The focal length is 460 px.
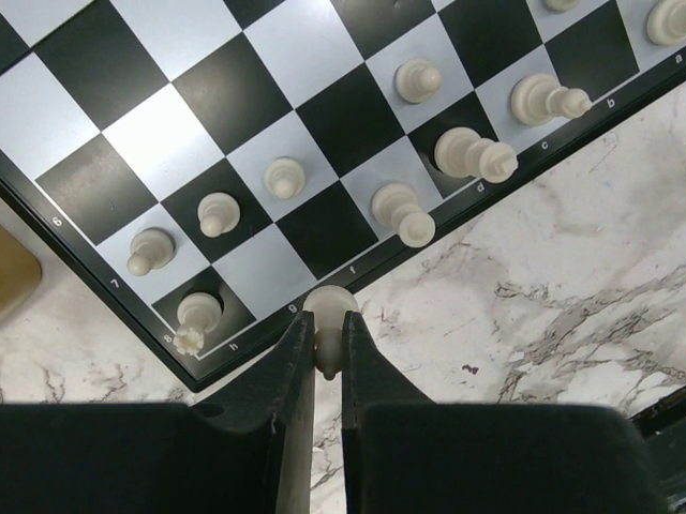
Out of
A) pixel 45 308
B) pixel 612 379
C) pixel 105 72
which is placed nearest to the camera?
pixel 105 72

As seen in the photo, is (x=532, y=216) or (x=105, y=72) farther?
(x=532, y=216)

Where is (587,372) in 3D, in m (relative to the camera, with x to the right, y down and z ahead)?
(0.138, 0.065, 0.256)

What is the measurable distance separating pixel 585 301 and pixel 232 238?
182mm

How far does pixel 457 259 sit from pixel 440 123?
0.227ft

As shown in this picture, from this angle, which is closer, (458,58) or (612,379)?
(458,58)

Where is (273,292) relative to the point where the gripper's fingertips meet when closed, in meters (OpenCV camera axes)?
(-0.026, -0.005, 0.050)

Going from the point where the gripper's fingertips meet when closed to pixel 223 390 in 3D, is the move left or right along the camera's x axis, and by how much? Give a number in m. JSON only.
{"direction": "left", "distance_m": 0.018}

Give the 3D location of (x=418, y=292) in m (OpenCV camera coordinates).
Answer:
(0.037, 0.018, 0.226)

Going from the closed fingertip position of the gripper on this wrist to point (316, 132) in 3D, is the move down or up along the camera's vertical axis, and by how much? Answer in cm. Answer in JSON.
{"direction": "up", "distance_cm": 6.8}

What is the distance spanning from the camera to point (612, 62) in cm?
18.3

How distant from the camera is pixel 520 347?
0.803 feet

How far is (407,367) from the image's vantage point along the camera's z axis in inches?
9.47

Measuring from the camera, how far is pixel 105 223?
0.182 metres

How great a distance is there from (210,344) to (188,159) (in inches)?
3.16

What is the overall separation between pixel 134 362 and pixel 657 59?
0.264 metres

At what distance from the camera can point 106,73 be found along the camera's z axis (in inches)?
6.45

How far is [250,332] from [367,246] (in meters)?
0.064

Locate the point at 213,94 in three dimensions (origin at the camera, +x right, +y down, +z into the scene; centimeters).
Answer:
(-4.7, -5.9, 17.0)

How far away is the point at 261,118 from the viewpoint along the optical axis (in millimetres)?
175

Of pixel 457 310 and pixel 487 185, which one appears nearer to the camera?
pixel 487 185

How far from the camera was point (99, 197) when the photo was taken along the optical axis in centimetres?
17.8

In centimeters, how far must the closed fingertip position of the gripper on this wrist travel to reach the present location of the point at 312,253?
5.2

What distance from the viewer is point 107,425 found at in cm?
3.3

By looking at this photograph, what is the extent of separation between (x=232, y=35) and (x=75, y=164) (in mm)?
75

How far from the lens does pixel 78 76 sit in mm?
163

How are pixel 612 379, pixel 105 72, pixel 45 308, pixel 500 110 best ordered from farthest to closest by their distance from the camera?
pixel 612 379 → pixel 45 308 → pixel 500 110 → pixel 105 72
